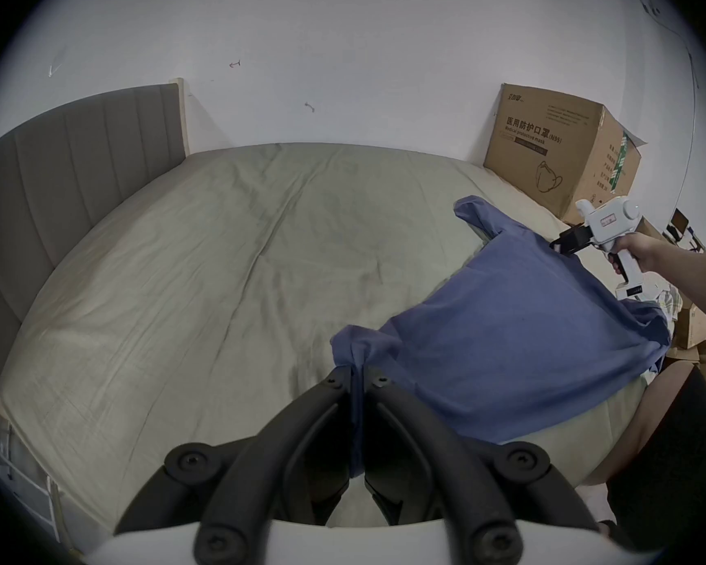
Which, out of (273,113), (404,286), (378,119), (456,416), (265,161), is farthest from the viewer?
(378,119)

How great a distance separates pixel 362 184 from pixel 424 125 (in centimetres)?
71.2

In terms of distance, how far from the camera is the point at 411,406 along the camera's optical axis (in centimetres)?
7.0

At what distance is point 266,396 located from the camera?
170mm

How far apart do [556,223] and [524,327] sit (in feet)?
2.123

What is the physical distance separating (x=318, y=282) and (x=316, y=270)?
0.069ft

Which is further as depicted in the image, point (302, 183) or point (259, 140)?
point (259, 140)

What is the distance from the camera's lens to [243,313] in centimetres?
22.7

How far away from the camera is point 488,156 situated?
0.990 meters

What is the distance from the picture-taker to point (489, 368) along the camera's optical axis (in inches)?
7.20

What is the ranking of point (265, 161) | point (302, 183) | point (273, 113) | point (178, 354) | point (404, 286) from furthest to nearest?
point (273, 113)
point (265, 161)
point (302, 183)
point (404, 286)
point (178, 354)

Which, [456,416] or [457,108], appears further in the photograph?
[457,108]

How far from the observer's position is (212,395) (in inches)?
6.33

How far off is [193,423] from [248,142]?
109.7cm

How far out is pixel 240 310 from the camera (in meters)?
0.229

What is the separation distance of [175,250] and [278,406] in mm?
290

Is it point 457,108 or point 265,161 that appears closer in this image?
point 265,161

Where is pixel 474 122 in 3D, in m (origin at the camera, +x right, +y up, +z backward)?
(0.622, 0.812, -0.885)

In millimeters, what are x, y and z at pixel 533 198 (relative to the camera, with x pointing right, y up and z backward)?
(766, 347, -742)

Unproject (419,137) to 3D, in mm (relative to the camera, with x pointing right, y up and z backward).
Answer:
(320, 696, -947)

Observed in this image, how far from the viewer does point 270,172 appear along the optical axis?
1.824 ft

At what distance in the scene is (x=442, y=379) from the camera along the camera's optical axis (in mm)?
175

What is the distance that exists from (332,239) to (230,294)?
166 millimetres
